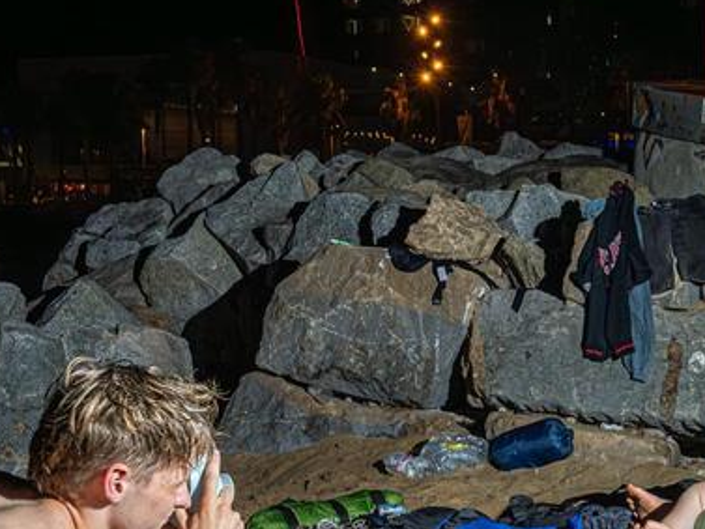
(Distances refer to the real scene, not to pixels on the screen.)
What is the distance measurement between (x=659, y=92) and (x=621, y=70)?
173 ft

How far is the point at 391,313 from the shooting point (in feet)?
31.8

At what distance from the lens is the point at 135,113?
75.6m

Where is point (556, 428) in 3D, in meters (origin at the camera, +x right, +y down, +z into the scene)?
(1.40, 1.13, 8.16)

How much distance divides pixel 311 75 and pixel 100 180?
47.6ft

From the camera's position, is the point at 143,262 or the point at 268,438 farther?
the point at 143,262

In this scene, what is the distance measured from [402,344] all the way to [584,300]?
1.55 metres

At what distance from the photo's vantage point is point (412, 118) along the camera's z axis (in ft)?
256

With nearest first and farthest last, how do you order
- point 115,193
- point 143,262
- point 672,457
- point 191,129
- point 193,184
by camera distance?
point 672,457
point 143,262
point 193,184
point 115,193
point 191,129

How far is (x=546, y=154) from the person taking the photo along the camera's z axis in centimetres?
1603

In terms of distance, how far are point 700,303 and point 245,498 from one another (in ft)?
11.6

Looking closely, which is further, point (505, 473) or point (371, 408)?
point (371, 408)

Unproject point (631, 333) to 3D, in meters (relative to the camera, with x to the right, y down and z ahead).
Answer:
(1.96, 0.47, 8.33)

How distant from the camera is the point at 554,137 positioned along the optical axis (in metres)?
35.2

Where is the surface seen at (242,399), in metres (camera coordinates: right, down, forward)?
(-0.86, 1.10, 10.05)

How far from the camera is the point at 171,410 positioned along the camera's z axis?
9.67 feet

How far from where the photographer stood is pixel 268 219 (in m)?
14.3

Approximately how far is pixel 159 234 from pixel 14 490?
1253 centimetres

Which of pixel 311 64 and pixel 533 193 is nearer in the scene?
pixel 533 193

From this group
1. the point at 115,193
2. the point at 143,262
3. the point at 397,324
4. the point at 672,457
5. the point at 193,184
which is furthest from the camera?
the point at 115,193

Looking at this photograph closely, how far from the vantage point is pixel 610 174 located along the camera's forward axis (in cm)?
1215

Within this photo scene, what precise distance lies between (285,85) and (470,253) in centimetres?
6872

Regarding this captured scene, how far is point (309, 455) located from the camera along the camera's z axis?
30.5 feet
